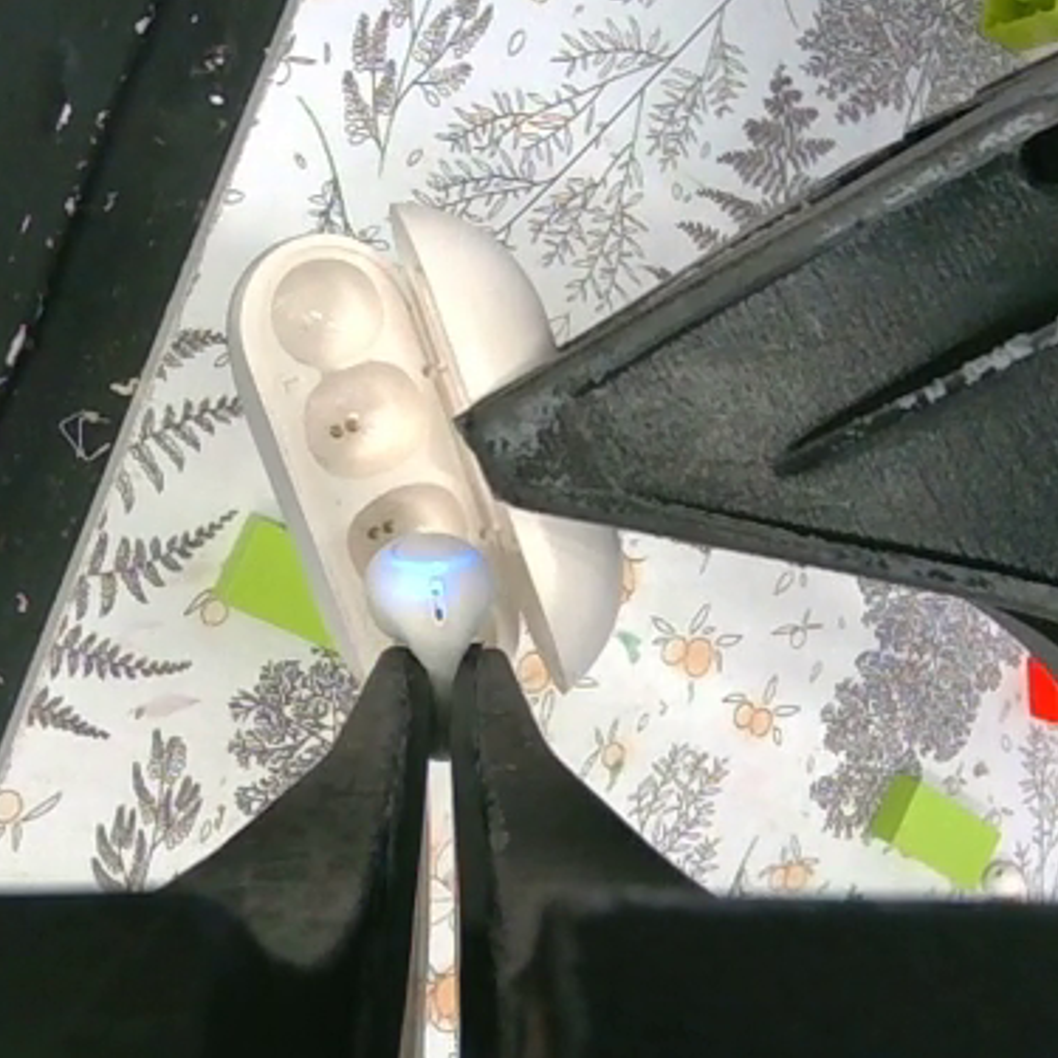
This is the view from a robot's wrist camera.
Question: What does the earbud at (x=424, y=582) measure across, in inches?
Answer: Around 0.6 inches

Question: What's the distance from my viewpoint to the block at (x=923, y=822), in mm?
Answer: Around 436 millimeters

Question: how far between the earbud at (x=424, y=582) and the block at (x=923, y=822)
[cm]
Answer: Around 35.6 centimeters

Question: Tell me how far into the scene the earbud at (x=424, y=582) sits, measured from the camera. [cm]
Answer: Around 14.2 centimeters

